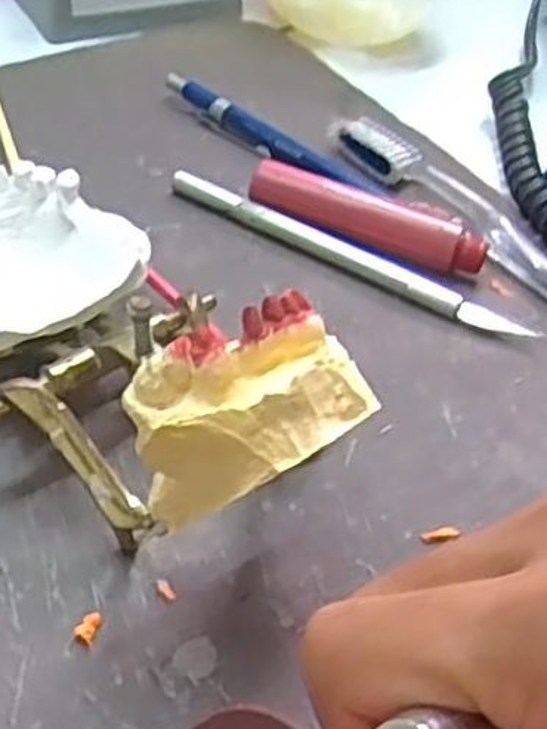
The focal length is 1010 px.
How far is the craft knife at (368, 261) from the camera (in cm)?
35.6
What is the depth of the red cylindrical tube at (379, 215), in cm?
36.3
